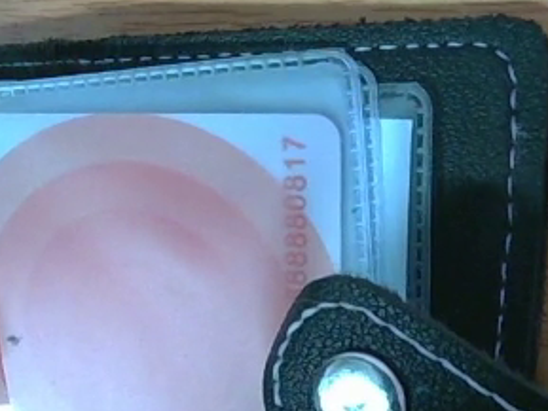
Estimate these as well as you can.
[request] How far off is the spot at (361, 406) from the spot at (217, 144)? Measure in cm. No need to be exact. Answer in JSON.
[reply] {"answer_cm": 4}
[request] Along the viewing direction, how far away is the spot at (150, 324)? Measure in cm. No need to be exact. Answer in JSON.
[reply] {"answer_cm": 10}
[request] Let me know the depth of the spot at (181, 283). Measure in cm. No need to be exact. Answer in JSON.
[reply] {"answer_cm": 9}
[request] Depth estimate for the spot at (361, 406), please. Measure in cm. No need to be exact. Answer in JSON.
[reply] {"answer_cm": 7}
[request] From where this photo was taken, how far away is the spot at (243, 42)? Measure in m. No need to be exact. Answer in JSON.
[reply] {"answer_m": 0.09}
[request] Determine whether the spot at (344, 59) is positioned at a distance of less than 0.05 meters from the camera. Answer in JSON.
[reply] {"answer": false}
